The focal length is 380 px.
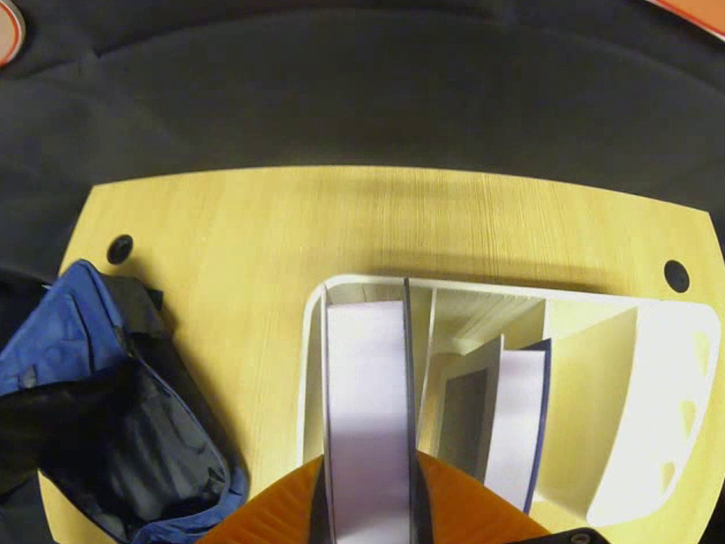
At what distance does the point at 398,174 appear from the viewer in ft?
1.652

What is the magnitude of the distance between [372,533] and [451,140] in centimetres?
42.5

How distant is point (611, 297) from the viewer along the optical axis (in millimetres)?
246

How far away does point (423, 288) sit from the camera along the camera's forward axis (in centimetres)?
25.2

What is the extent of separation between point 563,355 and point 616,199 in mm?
315

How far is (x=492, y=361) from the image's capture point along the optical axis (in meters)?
0.199

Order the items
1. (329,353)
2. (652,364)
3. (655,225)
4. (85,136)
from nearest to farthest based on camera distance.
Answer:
(329,353)
(652,364)
(85,136)
(655,225)

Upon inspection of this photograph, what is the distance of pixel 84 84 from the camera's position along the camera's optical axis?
25.8 cm

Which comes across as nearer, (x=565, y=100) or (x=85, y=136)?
(x=565, y=100)

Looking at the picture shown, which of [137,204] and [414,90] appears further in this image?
[137,204]

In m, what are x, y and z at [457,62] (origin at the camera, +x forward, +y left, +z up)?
(0.260, -0.079, 0.202)

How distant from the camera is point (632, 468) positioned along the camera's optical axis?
0.214 metres

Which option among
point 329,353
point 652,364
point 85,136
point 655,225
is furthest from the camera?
point 655,225

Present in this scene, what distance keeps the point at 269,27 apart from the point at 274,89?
0.318 ft

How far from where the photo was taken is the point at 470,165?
18.58 inches

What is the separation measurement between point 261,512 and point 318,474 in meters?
0.034

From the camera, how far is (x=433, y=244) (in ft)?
1.525

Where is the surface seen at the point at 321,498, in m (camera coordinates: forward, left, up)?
(0.103, 0.014, -0.086)

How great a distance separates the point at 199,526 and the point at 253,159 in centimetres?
54.1

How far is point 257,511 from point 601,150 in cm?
48.4

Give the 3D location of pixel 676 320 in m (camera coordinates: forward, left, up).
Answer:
(0.236, -0.275, -0.040)

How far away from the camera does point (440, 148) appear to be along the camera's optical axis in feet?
1.412
